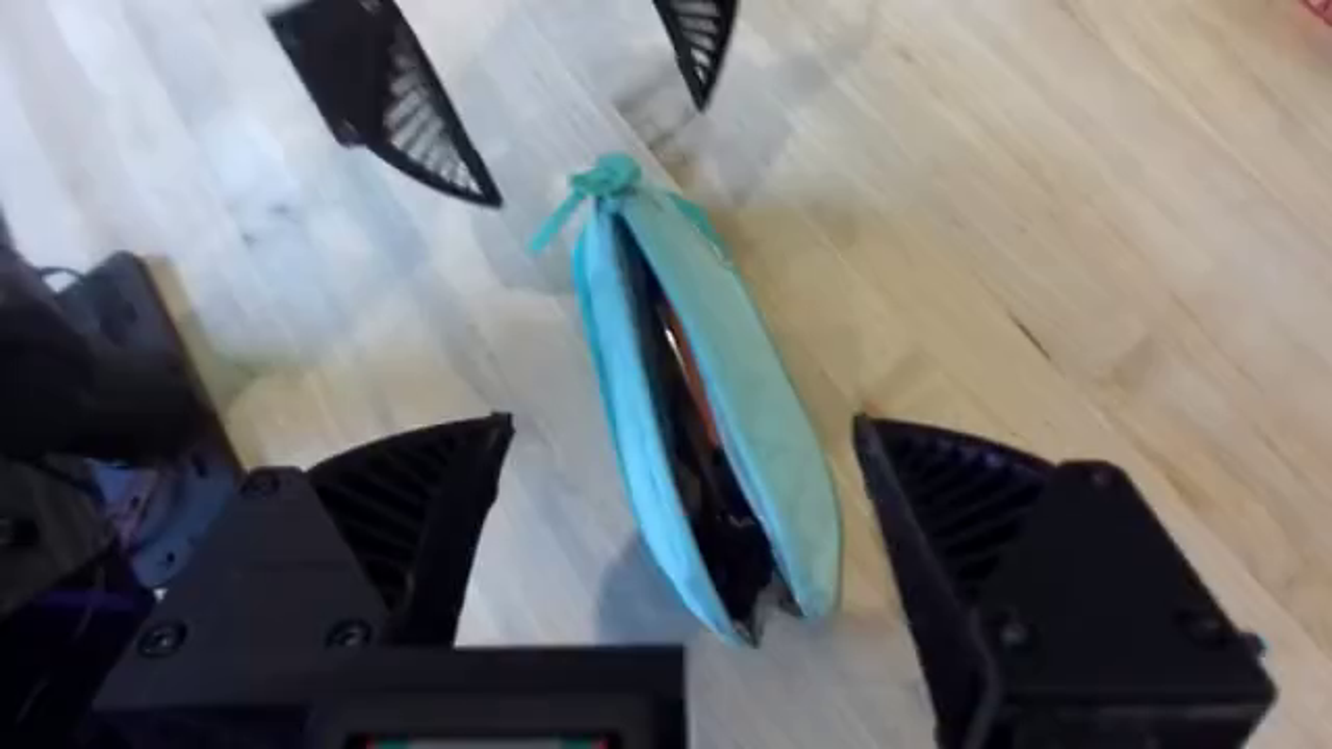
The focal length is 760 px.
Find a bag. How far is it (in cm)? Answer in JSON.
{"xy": [752, 446], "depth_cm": 29.9}
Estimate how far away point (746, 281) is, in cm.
40.5
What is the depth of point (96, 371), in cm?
37.2
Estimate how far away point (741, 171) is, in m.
0.424
